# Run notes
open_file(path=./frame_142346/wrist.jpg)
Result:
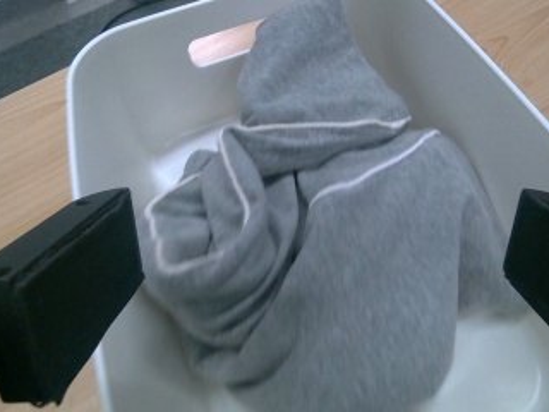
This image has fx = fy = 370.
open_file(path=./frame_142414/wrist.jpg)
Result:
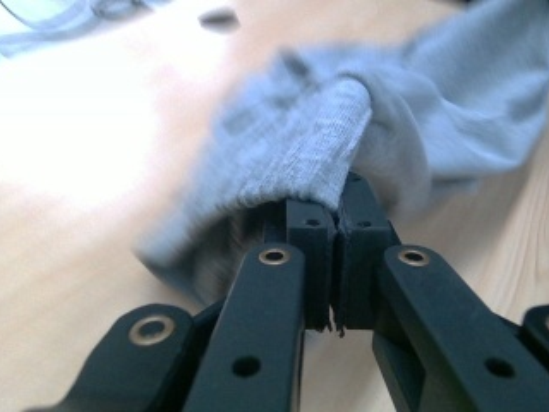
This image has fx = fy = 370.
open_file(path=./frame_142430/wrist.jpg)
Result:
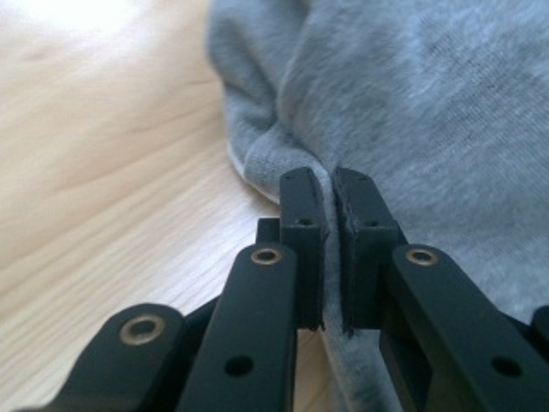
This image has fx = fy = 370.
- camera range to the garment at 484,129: 107 millimeters
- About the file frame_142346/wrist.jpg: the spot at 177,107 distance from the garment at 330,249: 169 millimeters
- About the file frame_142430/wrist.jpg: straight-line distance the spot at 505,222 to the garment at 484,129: 28 millimeters
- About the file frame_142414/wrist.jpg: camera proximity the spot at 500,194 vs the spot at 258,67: the spot at 500,194
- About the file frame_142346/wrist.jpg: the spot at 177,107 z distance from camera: 271 millimeters
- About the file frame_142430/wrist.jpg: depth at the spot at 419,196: 104 millimeters
